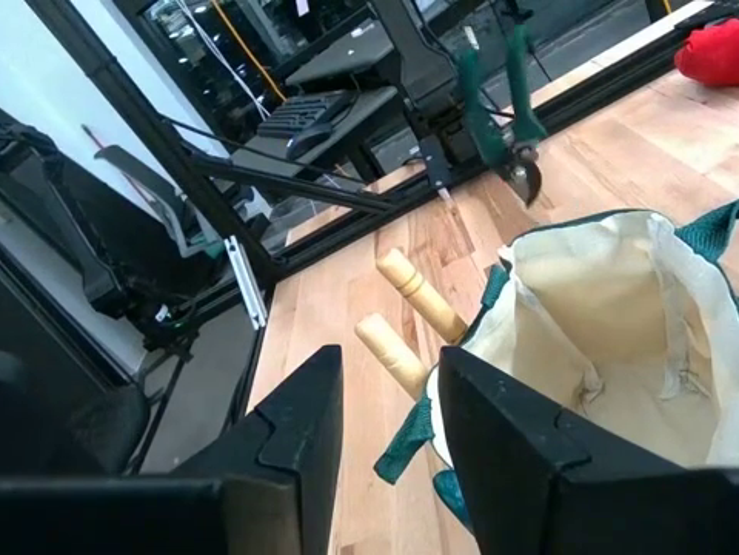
please estimate depth for the surface at (73, 389)
Give it in meters.
2.58 metres
Tell me how far it is between the surface at (370, 127) and the surface at (379, 224). Give it in meters.
0.43 metres
Depth estimate for the surface at (93, 440), please. Give it in meters.
1.40 metres
I'd like to know the distance between the surface at (707, 42) and the surface at (277, 36). Give it in meters.
3.31 metres
What's the z-distance of the surface at (370, 127) from the camera in meters?
1.12 metres
Which of the surface at (170, 90) and the surface at (379, 224) is at the front, depth-wise?
the surface at (379, 224)
What distance separates the surface at (170, 90) from the surface at (93, 440) in meters?
2.85 metres
The surface at (707, 42) or the surface at (277, 36), farther from camera?
the surface at (277, 36)
